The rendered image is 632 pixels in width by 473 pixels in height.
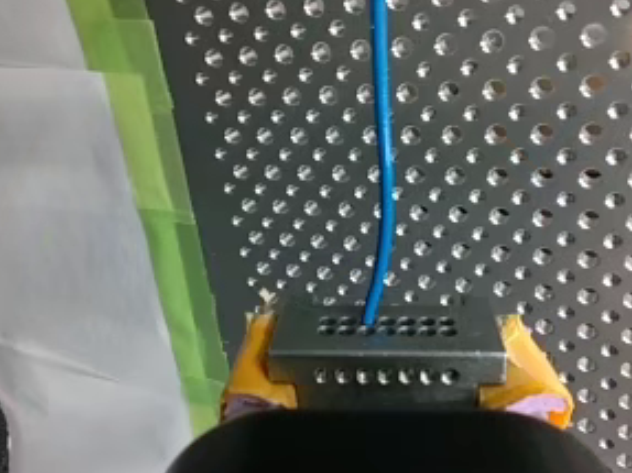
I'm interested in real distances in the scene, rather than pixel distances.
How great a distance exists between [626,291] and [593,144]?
0.073m

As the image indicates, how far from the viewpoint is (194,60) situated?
34.4 cm

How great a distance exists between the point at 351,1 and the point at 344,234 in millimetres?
118

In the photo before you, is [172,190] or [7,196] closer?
[172,190]

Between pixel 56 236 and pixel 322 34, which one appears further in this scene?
pixel 56 236

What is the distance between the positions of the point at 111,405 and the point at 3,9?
30.3 cm

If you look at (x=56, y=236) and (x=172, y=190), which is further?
(x=56, y=236)

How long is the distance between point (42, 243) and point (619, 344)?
38.6 centimetres

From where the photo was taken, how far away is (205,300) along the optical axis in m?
0.424

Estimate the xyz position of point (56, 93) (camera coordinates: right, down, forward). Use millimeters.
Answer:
(-149, -82, 401)

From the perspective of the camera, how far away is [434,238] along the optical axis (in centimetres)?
32.9

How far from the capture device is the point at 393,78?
30.0 centimetres

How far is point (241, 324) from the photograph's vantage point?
0.420 m

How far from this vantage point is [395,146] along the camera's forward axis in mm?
315

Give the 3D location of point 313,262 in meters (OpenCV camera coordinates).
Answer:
(-0.001, 0.015, 0.371)

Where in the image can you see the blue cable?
(382, 150)

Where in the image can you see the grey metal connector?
[388, 344]

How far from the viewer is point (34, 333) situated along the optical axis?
56.6 centimetres

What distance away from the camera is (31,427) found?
64.1 cm
